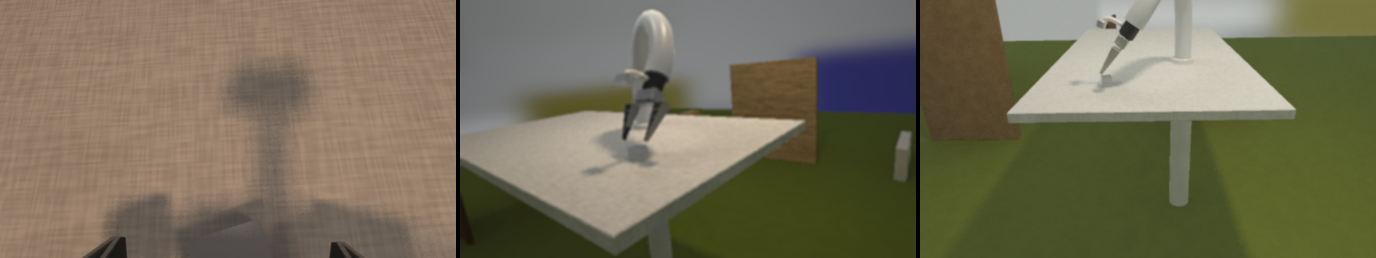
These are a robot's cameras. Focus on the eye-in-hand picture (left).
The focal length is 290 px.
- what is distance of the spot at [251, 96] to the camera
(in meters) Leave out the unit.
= 0.200
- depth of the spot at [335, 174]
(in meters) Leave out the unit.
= 0.178
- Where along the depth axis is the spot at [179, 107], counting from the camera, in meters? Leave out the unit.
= 0.201
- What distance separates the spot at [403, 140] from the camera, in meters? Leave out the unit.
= 0.183
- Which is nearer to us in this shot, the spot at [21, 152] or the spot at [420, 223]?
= spot at [420, 223]
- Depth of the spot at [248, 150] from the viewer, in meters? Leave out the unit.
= 0.187
